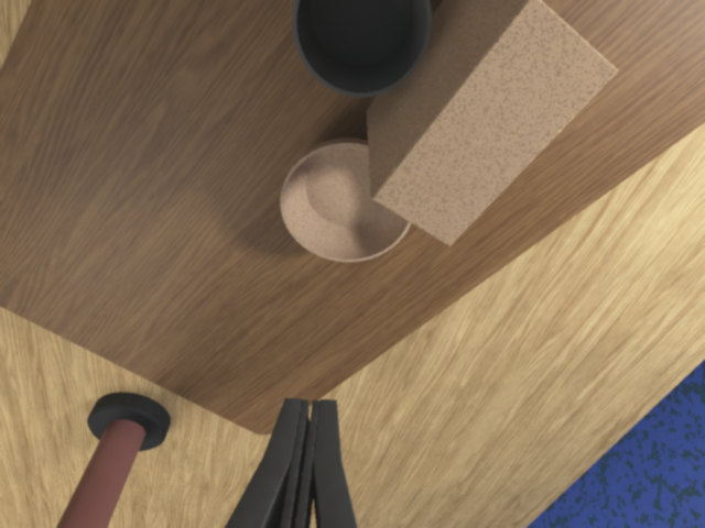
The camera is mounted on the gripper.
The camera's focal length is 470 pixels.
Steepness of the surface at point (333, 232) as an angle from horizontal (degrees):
45 degrees
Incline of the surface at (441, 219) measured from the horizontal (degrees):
0 degrees
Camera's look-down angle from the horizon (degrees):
54 degrees
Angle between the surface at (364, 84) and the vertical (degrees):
1 degree
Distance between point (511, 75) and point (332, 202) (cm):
20 centimeters
